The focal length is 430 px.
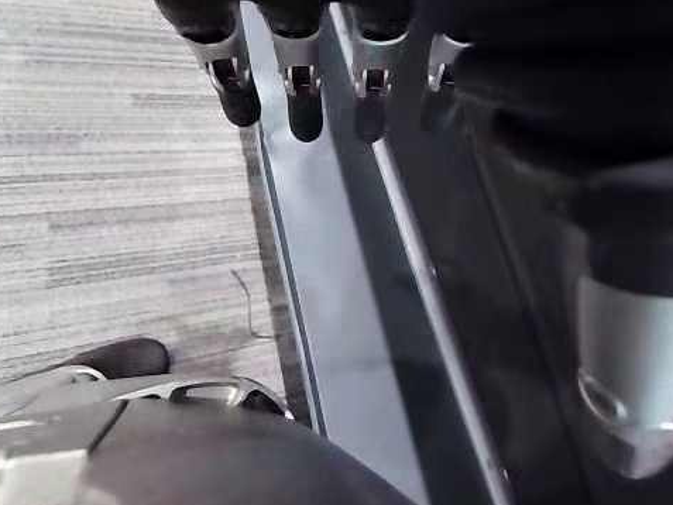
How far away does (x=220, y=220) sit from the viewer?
25.52 inches

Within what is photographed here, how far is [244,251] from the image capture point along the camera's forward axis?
25.38 inches

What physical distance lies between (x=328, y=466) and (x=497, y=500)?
445 millimetres

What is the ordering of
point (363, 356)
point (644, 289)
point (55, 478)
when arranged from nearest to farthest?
point (644, 289) < point (55, 478) < point (363, 356)

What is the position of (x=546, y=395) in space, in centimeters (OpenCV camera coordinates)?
(27.5, 18.7, 55.6)

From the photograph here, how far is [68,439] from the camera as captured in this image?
161 millimetres

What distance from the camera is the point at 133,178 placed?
0.626 metres

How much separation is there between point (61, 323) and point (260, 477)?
1.699ft

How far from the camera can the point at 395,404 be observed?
0.496 m

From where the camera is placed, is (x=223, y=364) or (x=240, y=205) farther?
(x=240, y=205)

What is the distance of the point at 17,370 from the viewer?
1.711 ft

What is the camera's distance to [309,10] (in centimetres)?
10.4

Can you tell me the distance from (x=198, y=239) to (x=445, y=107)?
538 mm

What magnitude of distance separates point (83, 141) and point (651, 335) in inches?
27.88

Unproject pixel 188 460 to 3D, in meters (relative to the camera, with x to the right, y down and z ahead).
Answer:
(-0.048, 0.067, 0.144)

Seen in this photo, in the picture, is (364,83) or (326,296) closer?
(364,83)

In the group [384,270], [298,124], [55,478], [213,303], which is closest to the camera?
[55,478]

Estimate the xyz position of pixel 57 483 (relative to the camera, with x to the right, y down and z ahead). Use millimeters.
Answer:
(-87, 72, 141)

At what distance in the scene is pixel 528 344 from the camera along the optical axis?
1.881 ft

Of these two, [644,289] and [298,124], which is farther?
[298,124]

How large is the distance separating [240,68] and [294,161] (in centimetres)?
43.2

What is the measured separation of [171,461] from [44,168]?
0.593 metres

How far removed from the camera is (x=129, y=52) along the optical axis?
2.240 feet
